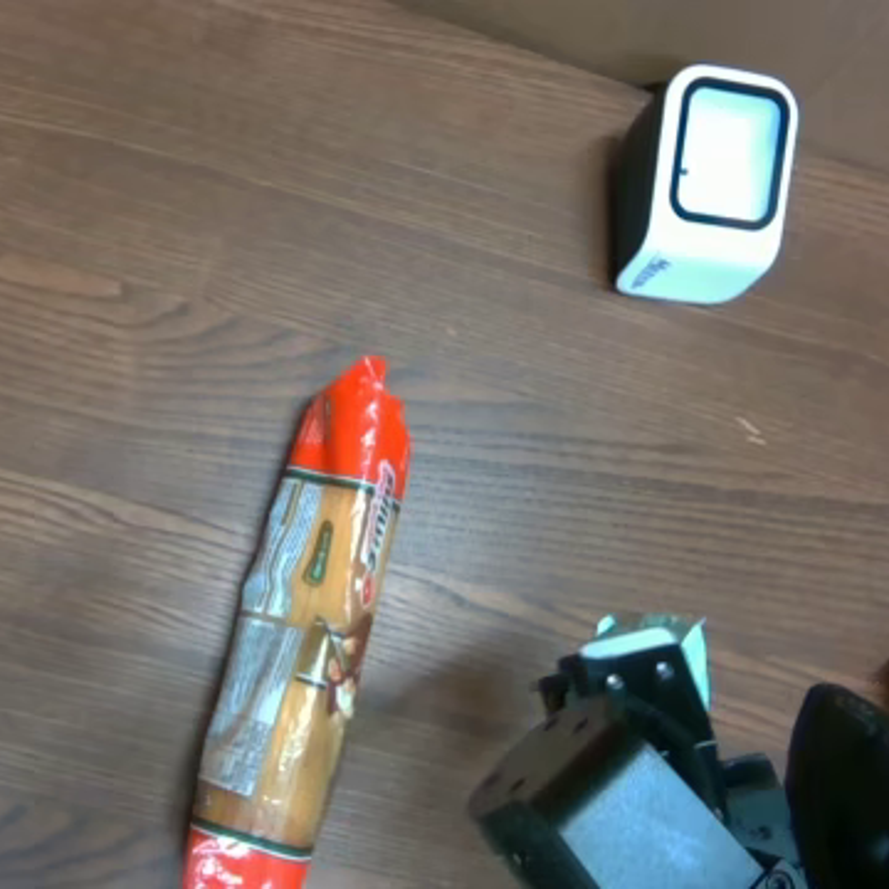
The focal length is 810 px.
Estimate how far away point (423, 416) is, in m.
0.485
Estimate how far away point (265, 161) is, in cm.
50.2
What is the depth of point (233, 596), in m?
0.440
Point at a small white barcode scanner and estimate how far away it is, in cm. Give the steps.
Pixel: (700, 186)
Edges: (683, 300), (717, 68)
Size in pixels = sqrt((717 - 683)**2 + (300 - 68)**2) = 234 px
Physical size ~ 13.8 cm
Depth = focal length * physical size / size in pixels = 810 * 13.8 / 234 = 47.8 cm
